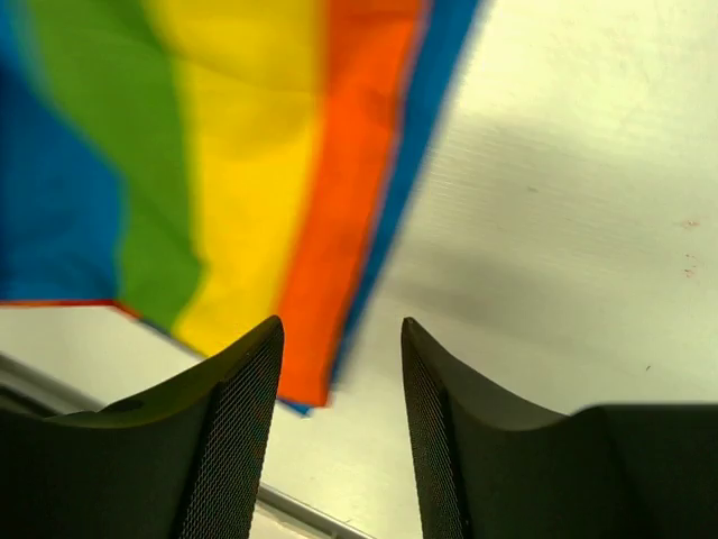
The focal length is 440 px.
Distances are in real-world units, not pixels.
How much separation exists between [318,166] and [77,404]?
0.386 metres

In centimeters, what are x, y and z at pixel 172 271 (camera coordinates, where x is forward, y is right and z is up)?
(29.8, -12.9, 0.5)

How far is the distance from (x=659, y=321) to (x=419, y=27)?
17.2cm

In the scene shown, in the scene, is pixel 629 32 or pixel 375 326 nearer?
pixel 629 32

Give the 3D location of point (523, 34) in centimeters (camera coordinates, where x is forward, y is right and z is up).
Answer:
(17.5, 6.6, 9.9)

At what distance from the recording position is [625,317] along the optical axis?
20.5 centimetres

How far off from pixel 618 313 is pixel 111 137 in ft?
0.911

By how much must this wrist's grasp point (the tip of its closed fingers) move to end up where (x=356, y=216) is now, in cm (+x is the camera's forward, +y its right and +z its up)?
(8.3, 0.4, 4.9)

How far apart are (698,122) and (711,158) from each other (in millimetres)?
15

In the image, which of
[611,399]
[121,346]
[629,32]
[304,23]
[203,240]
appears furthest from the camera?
[121,346]

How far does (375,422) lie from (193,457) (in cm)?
23.8

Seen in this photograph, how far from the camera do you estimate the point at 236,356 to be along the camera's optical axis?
105 mm

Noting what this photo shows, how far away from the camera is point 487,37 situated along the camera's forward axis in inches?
7.08

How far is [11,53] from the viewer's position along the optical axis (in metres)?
0.210

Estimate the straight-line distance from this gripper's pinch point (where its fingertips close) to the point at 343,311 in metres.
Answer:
0.109

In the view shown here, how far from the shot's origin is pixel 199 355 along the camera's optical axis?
1.096 ft

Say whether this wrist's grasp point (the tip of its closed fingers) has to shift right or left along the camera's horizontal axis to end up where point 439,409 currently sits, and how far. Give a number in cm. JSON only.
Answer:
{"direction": "right", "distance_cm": 2.1}

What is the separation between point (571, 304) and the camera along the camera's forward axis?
0.698ft

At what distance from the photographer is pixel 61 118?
0.228 meters

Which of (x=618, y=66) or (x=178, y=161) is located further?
(x=178, y=161)

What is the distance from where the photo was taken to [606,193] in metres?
0.187

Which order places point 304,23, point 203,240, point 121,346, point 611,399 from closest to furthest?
point 304,23, point 611,399, point 203,240, point 121,346

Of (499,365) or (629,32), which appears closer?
(629,32)

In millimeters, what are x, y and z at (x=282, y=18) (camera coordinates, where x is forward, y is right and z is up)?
(189, -35, 114)

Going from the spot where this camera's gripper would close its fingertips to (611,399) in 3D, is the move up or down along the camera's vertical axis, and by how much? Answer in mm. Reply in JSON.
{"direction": "down", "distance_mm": 46}

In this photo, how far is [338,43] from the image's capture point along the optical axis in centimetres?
19.5

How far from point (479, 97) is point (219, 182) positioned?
0.148m
